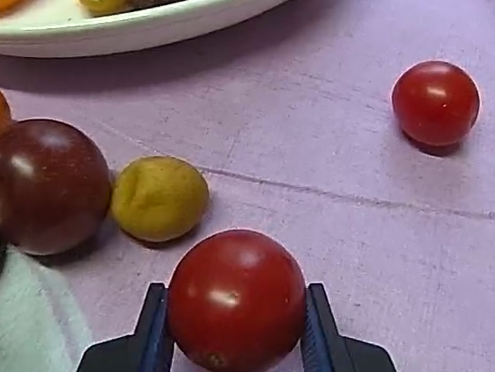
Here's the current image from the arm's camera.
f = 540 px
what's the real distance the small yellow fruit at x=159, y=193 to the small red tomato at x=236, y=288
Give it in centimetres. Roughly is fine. approx. 5 centimeters
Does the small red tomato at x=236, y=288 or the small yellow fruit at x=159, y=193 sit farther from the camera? the small yellow fruit
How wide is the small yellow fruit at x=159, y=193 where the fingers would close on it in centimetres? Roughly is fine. approx. 3 centimeters
